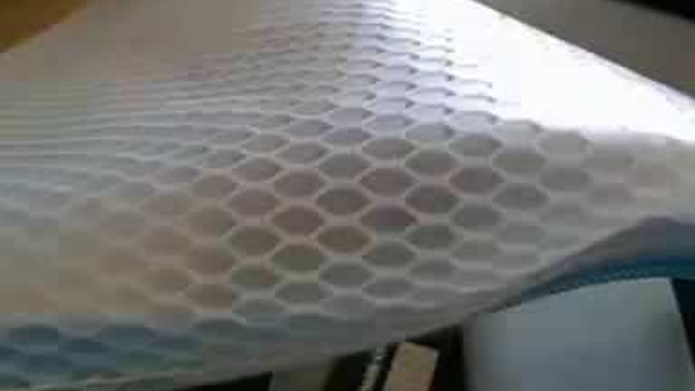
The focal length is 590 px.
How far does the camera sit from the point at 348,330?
6.1 centimetres

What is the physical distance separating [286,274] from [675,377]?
0.264ft

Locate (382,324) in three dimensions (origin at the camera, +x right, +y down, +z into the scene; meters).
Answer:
(0.004, 0.013, 0.060)

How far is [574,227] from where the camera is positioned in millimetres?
60

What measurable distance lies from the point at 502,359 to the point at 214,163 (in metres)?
0.068

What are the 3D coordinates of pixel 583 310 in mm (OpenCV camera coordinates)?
(44, 22, 105)

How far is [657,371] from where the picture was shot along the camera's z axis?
0.100 meters

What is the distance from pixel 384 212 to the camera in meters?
0.060

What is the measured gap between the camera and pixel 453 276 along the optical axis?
60 mm

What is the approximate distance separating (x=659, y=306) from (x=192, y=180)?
86 mm

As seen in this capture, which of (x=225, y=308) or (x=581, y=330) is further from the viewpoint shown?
(x=581, y=330)

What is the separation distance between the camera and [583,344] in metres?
0.104

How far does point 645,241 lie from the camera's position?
0.061 meters

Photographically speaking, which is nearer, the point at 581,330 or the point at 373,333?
the point at 373,333

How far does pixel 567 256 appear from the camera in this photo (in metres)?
0.060

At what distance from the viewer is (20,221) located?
0.222ft

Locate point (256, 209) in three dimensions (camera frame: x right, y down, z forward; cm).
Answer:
(-0.9, 0.1, 6.2)

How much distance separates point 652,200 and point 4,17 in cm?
27.5

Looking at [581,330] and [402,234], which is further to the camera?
[581,330]
